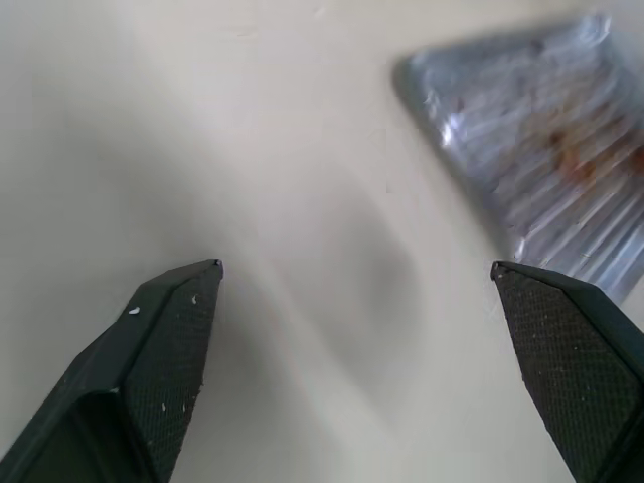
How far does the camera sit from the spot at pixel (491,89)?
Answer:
I'd say 20.0 centimeters.
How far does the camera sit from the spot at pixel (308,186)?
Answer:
I'd say 13.1 centimeters.
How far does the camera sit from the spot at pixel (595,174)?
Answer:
I'd say 22.6 centimeters.
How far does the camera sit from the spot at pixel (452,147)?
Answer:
I'd say 17.3 centimeters.
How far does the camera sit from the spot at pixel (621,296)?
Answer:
I'd say 20.1 centimeters.
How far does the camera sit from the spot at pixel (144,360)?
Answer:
I'd say 6.1 centimeters.
